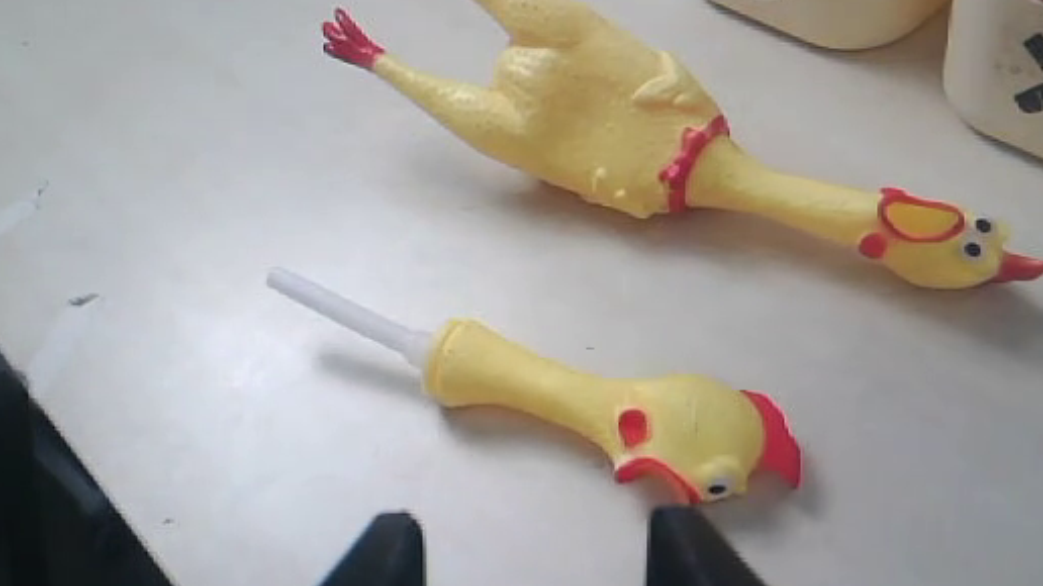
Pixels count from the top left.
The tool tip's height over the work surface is 26.8 cm.
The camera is 38.0 cm above the work surface.
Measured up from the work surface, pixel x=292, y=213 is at 0.0 cm.
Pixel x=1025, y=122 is 2.4 cm above the work surface.
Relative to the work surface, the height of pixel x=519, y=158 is 3.5 cm.
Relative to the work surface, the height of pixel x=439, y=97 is 6.0 cm.
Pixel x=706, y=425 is 3.2 cm above the work surface.
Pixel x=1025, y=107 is 3.3 cm above the work surface.
